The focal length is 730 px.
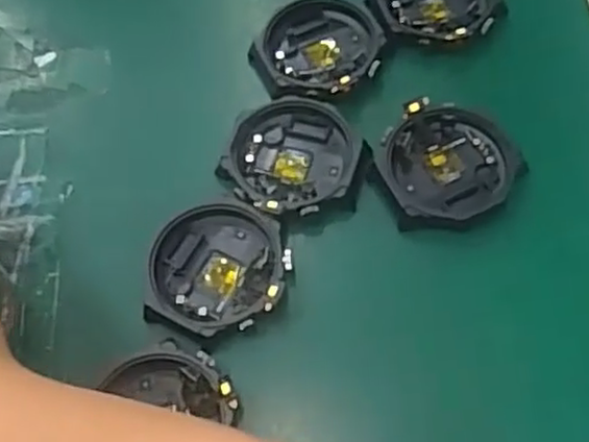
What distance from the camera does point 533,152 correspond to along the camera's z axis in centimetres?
29.7

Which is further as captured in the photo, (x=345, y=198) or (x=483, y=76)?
(x=483, y=76)

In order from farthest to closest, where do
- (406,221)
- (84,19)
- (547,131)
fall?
(84,19) > (547,131) > (406,221)

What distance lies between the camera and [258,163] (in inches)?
11.26

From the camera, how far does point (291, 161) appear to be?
0.932ft

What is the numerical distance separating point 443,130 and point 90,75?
18.42 inches

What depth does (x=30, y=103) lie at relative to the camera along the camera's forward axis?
1.016 feet

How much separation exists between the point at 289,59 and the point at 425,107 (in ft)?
0.206

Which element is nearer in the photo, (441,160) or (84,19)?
(441,160)

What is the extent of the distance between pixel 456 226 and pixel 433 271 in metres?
0.019

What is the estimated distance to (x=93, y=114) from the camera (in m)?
0.697

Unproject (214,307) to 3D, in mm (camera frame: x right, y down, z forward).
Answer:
(-28, 30, 255)

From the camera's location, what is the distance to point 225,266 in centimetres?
26.6

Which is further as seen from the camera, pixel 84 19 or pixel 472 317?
pixel 84 19

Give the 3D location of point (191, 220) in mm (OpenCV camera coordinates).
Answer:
(-38, 0, 270)

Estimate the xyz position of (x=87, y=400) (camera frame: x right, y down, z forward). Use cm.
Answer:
(-4.5, 3.9, 16.0)

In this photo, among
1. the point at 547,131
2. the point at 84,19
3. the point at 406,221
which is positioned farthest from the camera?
the point at 84,19

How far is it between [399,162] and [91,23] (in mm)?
422

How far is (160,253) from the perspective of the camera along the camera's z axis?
266mm

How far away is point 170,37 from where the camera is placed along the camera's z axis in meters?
0.619

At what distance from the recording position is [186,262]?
0.267m

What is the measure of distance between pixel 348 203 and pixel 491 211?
0.169 ft

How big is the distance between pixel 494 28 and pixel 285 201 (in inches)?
4.72
